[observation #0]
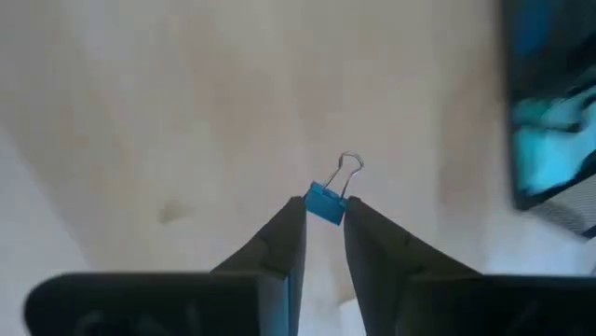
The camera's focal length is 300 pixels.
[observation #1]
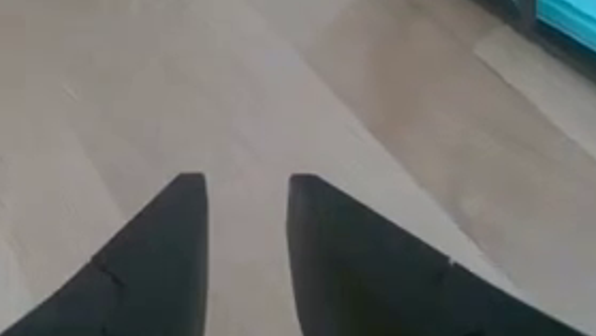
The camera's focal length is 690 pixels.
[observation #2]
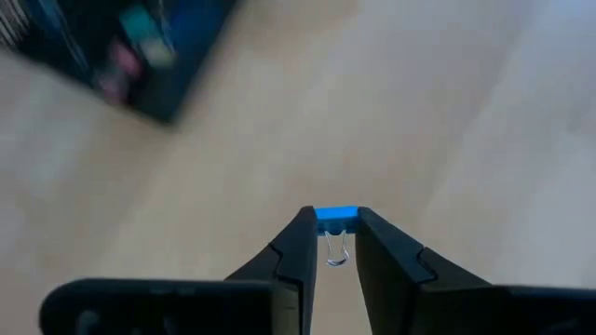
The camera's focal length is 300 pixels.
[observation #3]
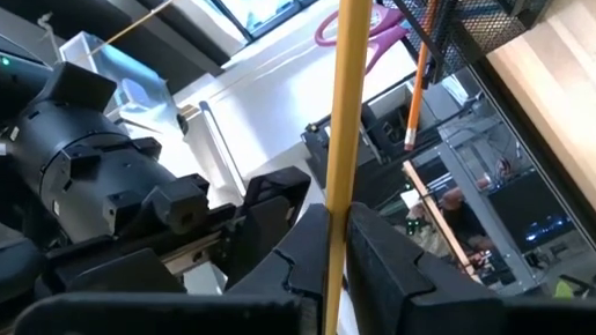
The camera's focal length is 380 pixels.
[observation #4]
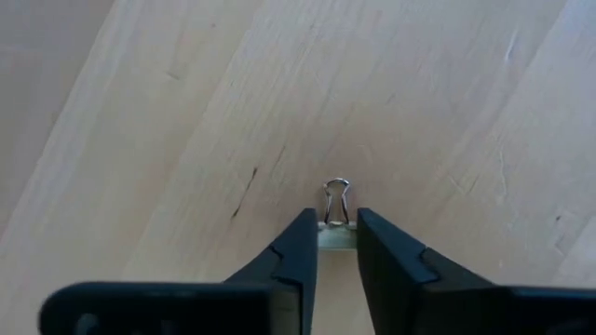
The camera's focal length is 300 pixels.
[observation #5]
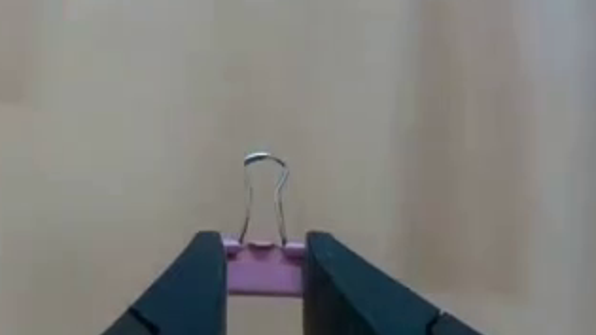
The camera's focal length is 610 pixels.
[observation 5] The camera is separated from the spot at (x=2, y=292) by 142 mm.
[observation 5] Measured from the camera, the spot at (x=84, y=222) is 147 mm away.
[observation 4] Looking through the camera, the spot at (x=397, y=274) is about 64 mm away.
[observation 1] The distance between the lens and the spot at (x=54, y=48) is 302 mm.
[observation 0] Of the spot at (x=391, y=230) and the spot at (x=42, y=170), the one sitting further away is the spot at (x=42, y=170).
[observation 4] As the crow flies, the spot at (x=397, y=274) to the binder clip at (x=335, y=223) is 42 mm.
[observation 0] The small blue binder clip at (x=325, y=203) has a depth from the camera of 100 mm.
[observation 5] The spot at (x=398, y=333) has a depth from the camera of 71 mm.
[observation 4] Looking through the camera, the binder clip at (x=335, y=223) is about 106 mm away.
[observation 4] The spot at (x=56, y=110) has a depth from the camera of 105 mm.
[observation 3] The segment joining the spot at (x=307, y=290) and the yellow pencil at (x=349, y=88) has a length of 45 mm.
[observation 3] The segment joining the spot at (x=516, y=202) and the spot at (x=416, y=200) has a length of 1221 mm.
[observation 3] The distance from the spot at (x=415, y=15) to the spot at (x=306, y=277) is 313 mm.
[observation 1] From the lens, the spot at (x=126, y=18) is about 298 mm away.
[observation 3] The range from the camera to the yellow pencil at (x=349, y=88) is 84 mm.
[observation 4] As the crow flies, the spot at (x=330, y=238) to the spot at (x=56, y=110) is 107 mm.
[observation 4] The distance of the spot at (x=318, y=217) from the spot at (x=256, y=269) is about 47 mm.
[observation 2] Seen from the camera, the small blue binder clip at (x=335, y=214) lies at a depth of 99 mm.
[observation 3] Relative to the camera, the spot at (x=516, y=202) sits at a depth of 2640 mm.
